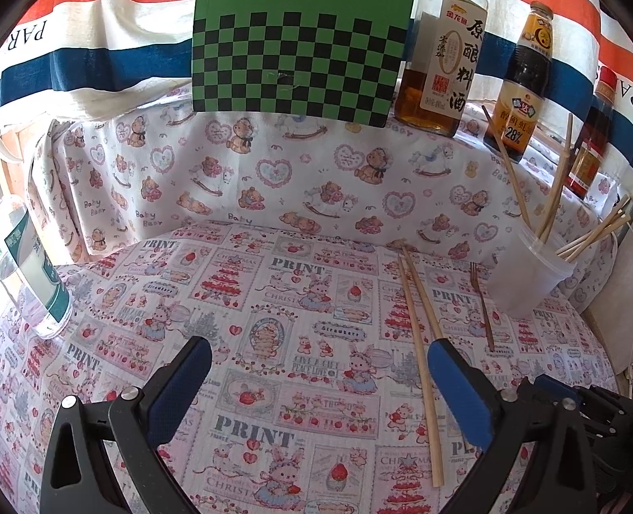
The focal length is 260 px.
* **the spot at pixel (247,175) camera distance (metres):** 0.250
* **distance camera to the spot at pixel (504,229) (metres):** 0.263
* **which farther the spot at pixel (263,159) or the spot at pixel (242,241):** spot at pixel (242,241)
